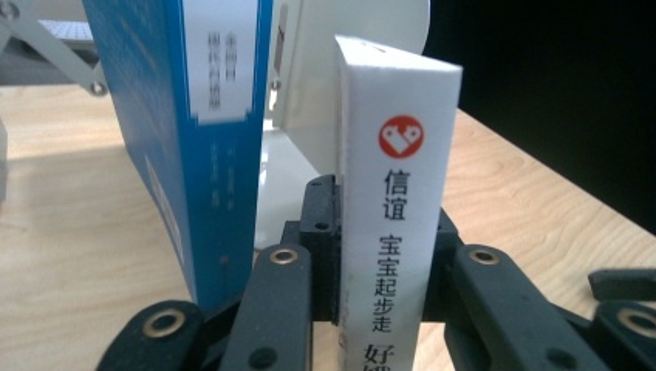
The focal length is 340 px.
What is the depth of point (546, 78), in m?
0.792
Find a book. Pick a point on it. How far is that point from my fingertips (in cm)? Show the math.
Where the fingertips would meet: at (359, 204), depth ≈ 11.2 cm
Book: at (399, 90), depth ≈ 5.7 cm
Ahead = object depth − fingertip depth = 5.7 − 11.2 = -5.5 cm
Right of the fingertips ≈ 0.2 cm
Down from the fingertips ≈ -2.3 cm
Total distance = √(ahead² + right² + down²) = √((-5.5)² + 0.2² + (-2.3)²) = 6.0 cm
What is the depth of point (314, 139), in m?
0.287
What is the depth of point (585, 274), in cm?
27.3
